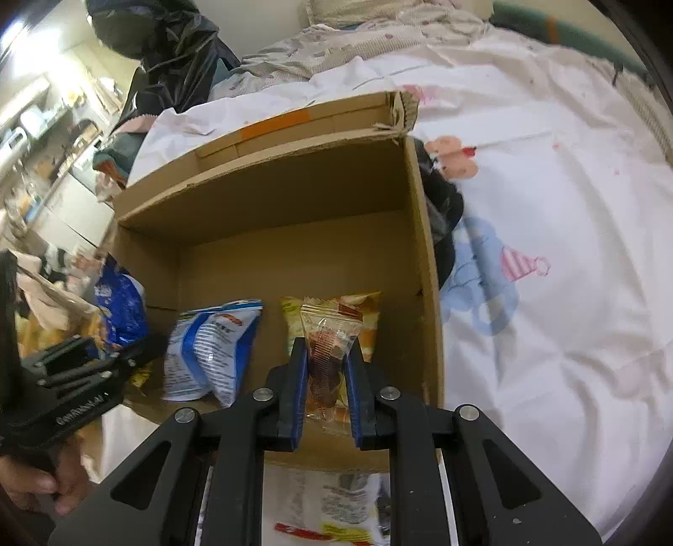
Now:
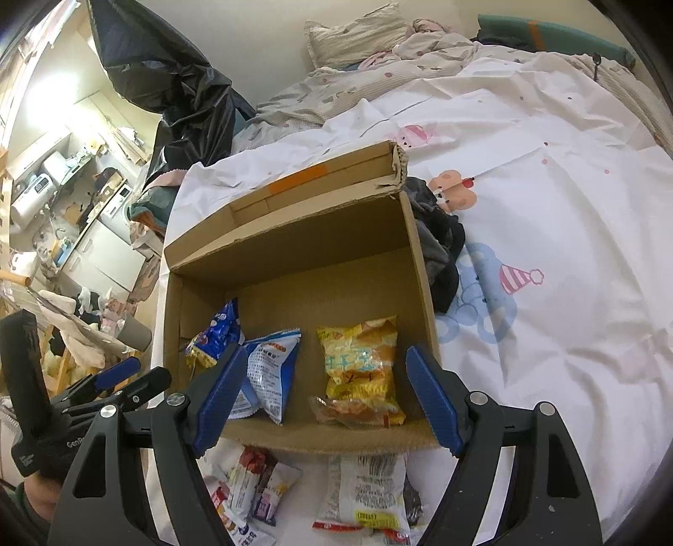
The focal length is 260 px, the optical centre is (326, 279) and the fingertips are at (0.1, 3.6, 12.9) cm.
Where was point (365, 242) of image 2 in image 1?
[349, 198]
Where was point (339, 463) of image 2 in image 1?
[303, 468]
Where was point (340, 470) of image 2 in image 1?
[304, 475]
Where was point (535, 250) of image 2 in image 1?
[539, 236]
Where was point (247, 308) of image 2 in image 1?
[202, 270]
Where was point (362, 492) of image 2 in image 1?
[330, 504]
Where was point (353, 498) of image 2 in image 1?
[320, 508]
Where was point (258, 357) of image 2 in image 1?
[210, 330]
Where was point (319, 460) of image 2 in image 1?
[279, 455]
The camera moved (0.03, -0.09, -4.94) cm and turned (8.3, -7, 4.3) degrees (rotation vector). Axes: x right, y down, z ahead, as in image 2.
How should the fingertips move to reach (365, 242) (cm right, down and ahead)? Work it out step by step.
In image 1: (349, 198)
Lens distortion: too large to triangulate
Depth by eye ≈ 25.3 cm
Right of the camera = (x - centre x) × depth / focal length = (365 - 326) × 25.3 / 260 = 3.8 cm
Down from the camera = (y - centre y) × depth / focal length = (242 - 279) × 25.3 / 260 = -3.6 cm
From the fingertips = (right, down, depth) - fingertips = (3.8, -3.6, 25.3) - (0.1, 3.6, 12.9) = (3.7, -7.2, 12.4) cm
Between the fingers? no
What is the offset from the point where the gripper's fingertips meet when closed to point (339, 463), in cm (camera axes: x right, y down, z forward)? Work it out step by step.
In image 1: (303, 468)
Lens distortion: large, but it mostly cancels out here
With the camera's turn undone = (303, 468) rotated by (-8.3, 7, -4.3) degrees = (352, 533)
Shift in y = 533 - 463 = 70 px
Pixels from centre = 533 - 279 = 254 px
Depth = (focal length × move down - pixels from centre × move ahead) / shift = (260 × (-0.09) - 254 × (-4.94)) / 70 = (-23.4 - (-1254.76)) / 70 = 1231.36 / 70 = 17.6 cm
Right of the camera ≈ 1.1 cm
Down from the camera ≈ 15.4 cm
From the fingertips = (right, down, depth) - fingertips = (1.1, 15.4, 17.6) - (0.1, 3.6, 12.9) = (1.0, 11.8, 4.7) cm
Between the fingers? no
